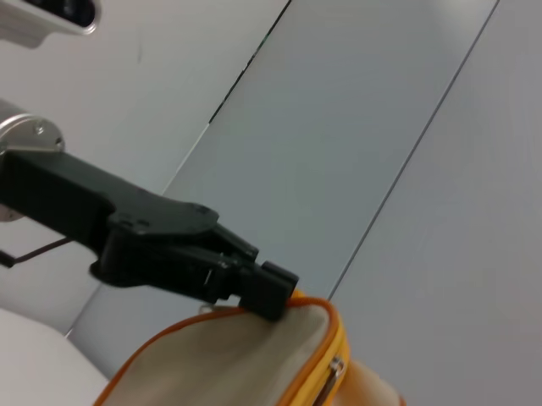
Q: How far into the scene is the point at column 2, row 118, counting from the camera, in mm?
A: The depth is 185mm.
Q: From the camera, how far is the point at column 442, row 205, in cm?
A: It's roughly 59.2cm from the lens.
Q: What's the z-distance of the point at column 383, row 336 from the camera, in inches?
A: Depth: 22.1in.
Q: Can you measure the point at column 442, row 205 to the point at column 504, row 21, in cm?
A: It's about 26.3cm.
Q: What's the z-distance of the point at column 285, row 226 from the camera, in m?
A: Estimated at 0.704m.
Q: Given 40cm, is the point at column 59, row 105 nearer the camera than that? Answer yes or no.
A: no
